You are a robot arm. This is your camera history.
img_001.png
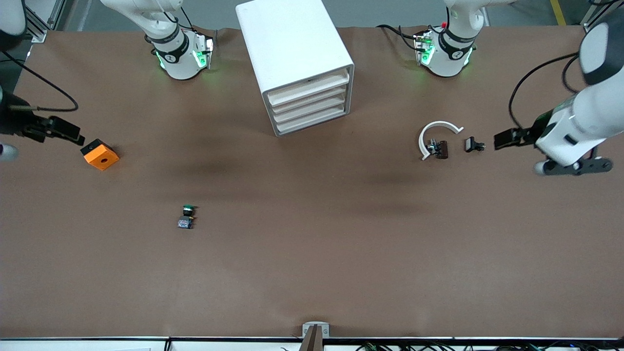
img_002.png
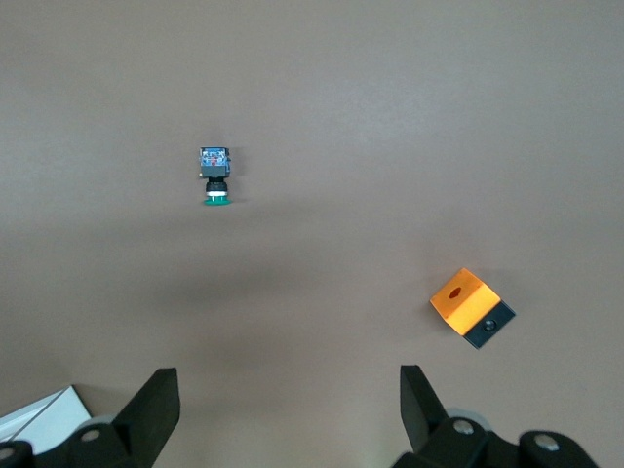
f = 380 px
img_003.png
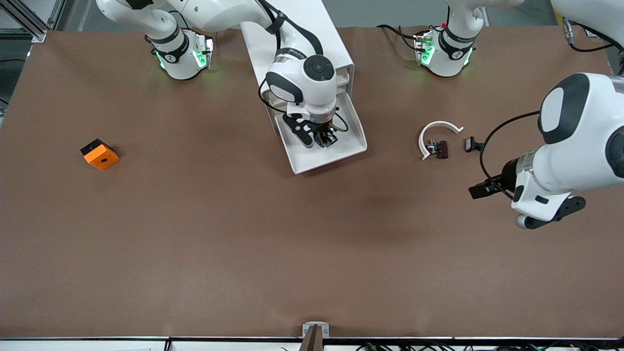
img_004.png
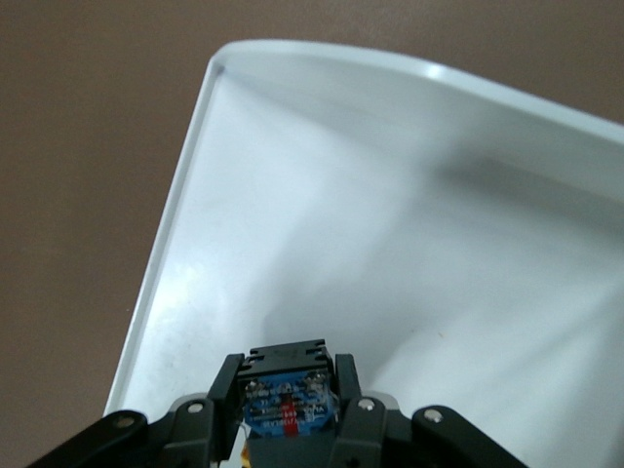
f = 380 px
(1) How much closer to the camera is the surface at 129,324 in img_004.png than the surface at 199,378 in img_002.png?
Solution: 35 cm.
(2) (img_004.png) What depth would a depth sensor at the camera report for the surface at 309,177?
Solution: Approximately 21 cm.
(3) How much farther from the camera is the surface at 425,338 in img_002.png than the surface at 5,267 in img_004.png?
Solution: 33 cm.
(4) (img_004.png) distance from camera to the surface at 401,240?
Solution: Approximately 20 cm.
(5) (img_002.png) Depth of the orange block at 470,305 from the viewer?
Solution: Approximately 49 cm.
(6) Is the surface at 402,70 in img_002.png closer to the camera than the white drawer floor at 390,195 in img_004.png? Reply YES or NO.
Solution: NO.
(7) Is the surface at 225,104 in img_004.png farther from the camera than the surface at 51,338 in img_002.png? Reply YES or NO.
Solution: NO.
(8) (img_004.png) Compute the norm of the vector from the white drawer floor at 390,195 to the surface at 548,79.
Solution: Approximately 13 cm.
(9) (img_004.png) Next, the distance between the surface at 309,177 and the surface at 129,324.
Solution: Approximately 16 cm.
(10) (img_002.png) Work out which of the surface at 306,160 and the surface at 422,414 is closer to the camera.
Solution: The surface at 422,414.
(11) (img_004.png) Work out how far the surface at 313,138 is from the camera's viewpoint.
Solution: Approximately 20 cm.
